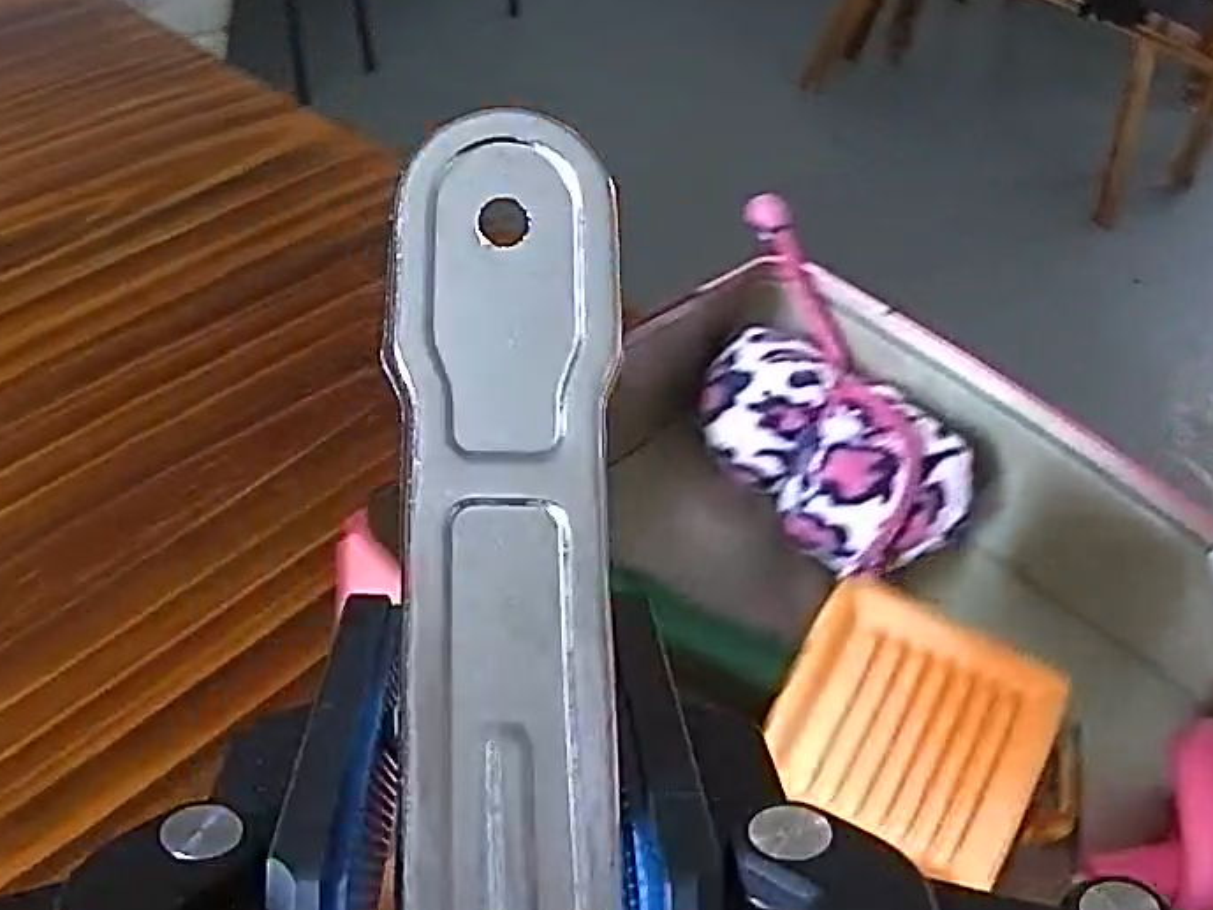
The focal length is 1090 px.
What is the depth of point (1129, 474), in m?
0.261
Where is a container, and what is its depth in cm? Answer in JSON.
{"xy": [1081, 442], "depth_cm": 27.0}
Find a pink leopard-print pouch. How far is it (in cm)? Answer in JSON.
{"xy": [833, 453], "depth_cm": 28.3}
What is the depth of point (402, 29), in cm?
237.2
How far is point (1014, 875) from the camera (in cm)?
21.5
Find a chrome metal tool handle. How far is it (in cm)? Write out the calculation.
Location: (509, 604)
Endpoints: (408, 705), (615, 703)
Apparent span = √((615 - 408)² + (705 - 703)²) = 207 px
Real span ≈ 1.7 cm
Distance from the camera = focal length × real span / apparent span = 1090 × 1.7 / 207 = 9.0 cm
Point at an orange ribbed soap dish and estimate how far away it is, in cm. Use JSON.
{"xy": [914, 733], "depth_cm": 18.4}
